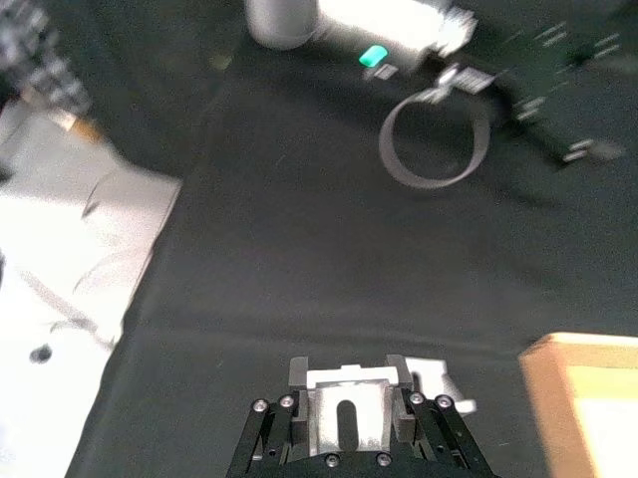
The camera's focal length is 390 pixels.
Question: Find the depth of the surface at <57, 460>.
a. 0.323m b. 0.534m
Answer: b

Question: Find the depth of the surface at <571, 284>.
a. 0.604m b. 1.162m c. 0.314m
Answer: c

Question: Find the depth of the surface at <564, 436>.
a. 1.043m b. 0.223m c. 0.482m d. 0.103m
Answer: b

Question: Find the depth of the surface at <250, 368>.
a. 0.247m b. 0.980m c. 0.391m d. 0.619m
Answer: a

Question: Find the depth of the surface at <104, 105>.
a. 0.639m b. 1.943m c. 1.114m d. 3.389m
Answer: c

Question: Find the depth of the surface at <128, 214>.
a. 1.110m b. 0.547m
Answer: a

